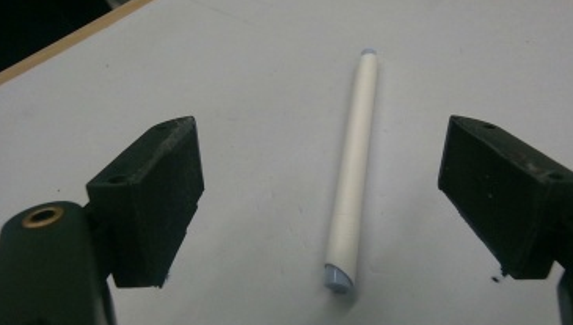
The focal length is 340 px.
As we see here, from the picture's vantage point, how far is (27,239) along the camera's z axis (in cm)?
6.7

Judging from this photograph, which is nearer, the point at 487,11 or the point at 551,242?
the point at 551,242

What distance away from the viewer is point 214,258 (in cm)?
16.2

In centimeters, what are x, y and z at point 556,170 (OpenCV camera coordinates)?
(5.9, 0.2, 7.1)

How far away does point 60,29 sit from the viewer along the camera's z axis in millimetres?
1392

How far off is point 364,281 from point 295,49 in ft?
0.584

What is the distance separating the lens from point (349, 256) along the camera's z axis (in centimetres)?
13.7

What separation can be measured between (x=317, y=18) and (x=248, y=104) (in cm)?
10.4

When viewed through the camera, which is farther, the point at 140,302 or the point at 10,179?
the point at 10,179

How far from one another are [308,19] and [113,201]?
0.797 ft

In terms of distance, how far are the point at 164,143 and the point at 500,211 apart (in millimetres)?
86

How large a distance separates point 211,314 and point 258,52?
0.623 ft

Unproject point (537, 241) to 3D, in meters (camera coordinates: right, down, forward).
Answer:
(0.056, 0.017, 0.072)

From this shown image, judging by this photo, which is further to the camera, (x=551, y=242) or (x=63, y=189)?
(x=63, y=189)

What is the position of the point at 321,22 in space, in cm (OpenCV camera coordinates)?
(2.8, -11.1, 26.7)

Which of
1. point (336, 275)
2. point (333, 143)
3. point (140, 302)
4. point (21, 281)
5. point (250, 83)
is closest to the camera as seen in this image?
point (21, 281)

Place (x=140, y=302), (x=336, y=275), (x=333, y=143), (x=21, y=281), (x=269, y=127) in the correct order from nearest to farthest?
1. (x=21, y=281)
2. (x=336, y=275)
3. (x=140, y=302)
4. (x=333, y=143)
5. (x=269, y=127)

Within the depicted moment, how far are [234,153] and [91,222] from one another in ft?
0.418

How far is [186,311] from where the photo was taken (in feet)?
0.489

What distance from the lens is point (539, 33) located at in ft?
0.647

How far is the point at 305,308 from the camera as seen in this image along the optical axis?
136 millimetres

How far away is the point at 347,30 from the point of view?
25.2cm

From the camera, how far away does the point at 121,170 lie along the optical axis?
0.078 meters
